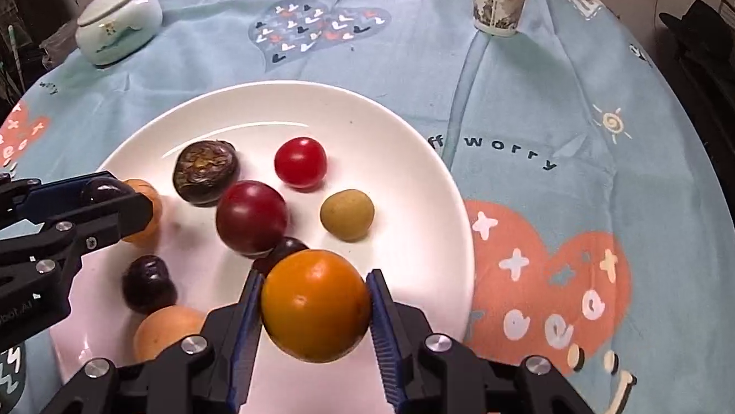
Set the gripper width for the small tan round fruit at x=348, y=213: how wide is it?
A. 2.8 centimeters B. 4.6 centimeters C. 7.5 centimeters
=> A
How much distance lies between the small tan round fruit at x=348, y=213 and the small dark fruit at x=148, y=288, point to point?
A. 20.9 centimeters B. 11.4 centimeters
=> B
